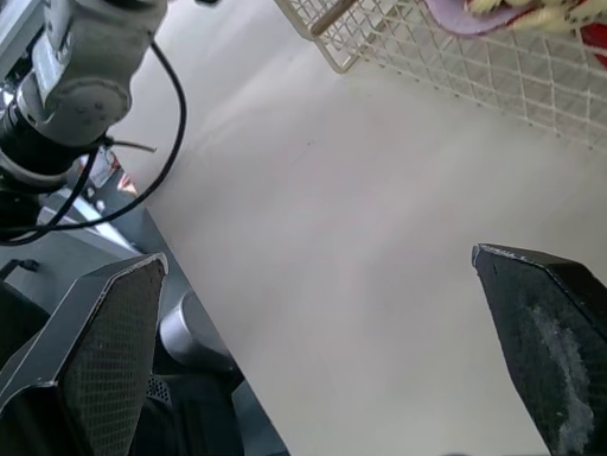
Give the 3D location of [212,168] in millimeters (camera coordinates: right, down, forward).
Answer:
(-72, -47, 364)

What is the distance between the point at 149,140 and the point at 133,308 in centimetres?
37.7

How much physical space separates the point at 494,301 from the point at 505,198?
0.148 metres

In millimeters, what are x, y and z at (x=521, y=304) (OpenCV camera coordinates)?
(40, 14, 86)

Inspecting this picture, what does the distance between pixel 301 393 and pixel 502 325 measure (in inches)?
6.61

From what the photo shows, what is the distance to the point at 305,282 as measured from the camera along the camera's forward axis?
10.69 inches

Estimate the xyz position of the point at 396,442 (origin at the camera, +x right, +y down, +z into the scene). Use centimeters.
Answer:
(4.2, 9.7, 20.7)

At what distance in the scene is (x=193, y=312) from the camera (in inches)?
17.48

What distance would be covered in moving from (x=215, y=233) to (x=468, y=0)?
0.232m

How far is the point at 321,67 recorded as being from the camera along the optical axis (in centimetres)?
34.8

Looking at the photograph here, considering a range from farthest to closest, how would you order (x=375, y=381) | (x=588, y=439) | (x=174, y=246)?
(x=174, y=246), (x=375, y=381), (x=588, y=439)

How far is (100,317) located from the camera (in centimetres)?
7.0

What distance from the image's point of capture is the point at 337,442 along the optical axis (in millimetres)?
221

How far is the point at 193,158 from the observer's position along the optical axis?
38.3cm

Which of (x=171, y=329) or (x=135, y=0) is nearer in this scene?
(x=135, y=0)

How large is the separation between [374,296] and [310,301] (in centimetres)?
3.9

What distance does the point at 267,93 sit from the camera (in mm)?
368

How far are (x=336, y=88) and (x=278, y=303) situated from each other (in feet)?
0.515

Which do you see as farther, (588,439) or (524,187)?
(524,187)

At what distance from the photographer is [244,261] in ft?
0.997

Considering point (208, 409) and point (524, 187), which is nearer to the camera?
point (524, 187)

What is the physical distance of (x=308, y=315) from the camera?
26.0 cm

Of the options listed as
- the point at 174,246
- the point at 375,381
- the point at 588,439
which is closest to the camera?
the point at 588,439
